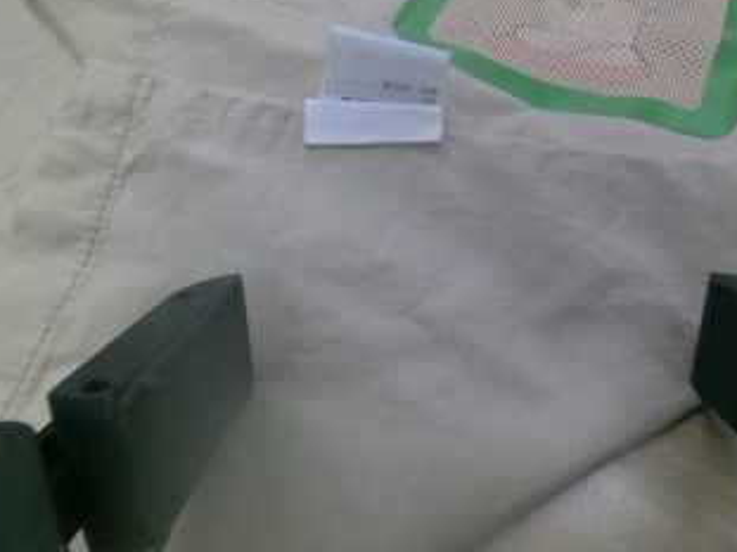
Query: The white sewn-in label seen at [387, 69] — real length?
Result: around 0.026 meters
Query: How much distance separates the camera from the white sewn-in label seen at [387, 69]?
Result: around 0.114 meters
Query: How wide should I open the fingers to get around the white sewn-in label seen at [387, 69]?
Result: around 0.013 meters
